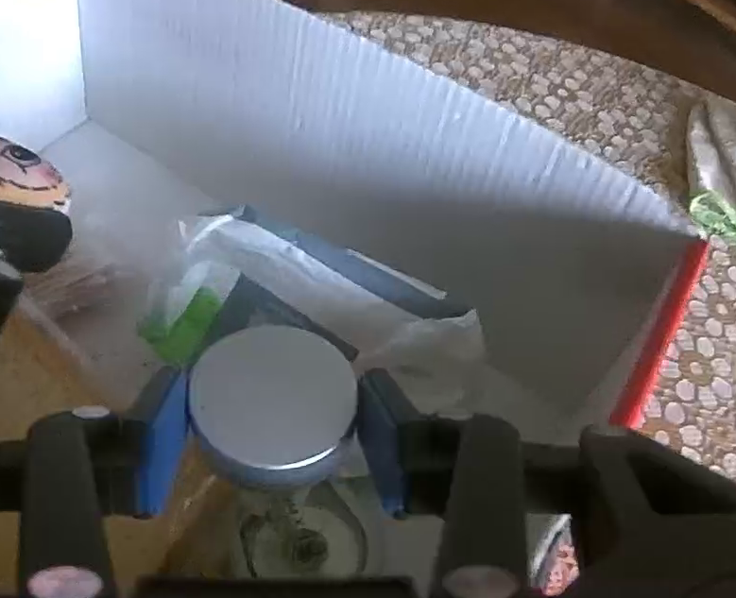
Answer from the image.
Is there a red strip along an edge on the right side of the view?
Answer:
Yes, a red strip runs along the edge of the white box on the right.
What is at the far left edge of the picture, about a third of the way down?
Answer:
It is an object with a cartoon face painted or printed on it.
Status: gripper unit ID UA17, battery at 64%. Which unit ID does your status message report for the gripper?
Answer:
UA17
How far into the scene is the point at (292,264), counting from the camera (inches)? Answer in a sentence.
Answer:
It's roughly 8.2 in from the lens.
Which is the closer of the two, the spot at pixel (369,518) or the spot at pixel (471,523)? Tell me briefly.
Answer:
the spot at pixel (471,523)
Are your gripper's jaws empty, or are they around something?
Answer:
Around a jar's lid
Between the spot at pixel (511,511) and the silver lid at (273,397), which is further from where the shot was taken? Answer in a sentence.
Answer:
The silver lid at (273,397) is the farther one.
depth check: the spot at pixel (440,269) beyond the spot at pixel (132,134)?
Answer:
No
